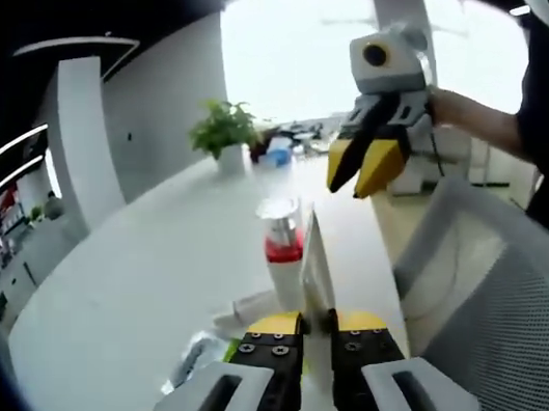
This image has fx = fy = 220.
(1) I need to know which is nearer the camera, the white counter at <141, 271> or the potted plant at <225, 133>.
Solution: white counter
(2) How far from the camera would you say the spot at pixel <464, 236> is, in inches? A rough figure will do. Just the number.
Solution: 7
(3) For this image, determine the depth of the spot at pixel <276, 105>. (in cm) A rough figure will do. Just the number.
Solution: 222
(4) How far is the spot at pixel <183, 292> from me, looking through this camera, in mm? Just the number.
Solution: 343
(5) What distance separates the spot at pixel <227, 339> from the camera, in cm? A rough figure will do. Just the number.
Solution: 24
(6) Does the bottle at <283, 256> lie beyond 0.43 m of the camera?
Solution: No.
